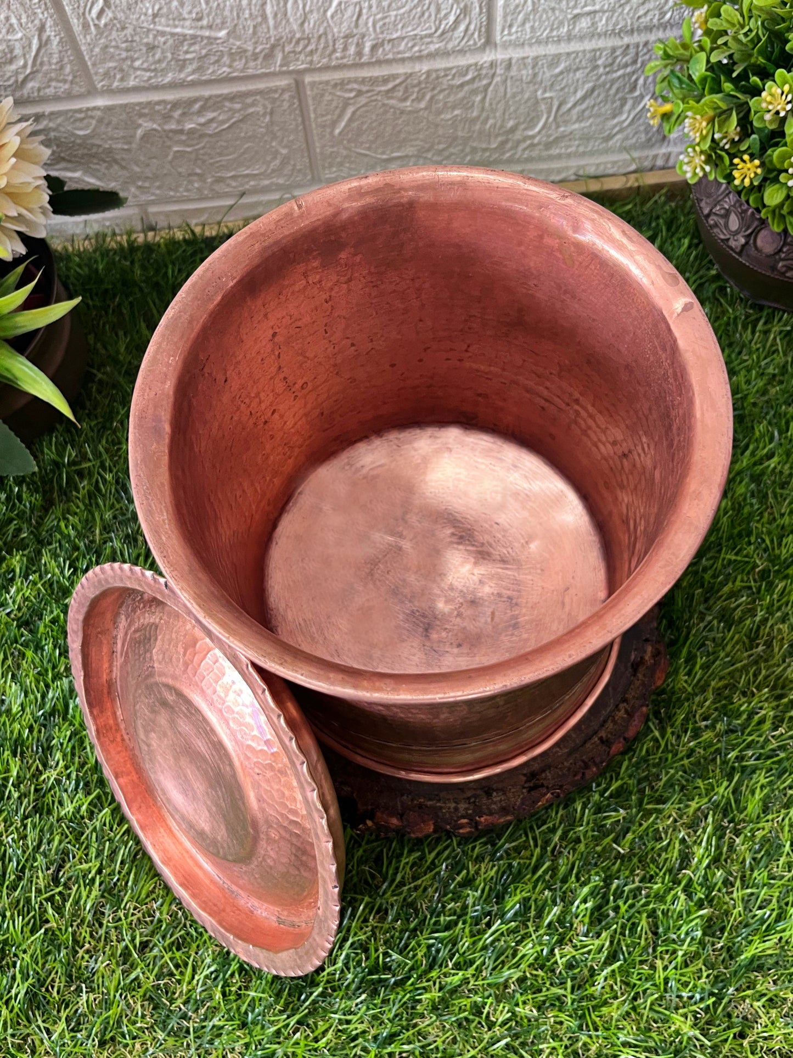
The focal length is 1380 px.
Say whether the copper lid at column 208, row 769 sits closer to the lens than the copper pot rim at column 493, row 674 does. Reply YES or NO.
NO.
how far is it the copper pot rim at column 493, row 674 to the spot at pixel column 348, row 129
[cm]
35.8 cm.
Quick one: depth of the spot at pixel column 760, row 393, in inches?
26.7 in.
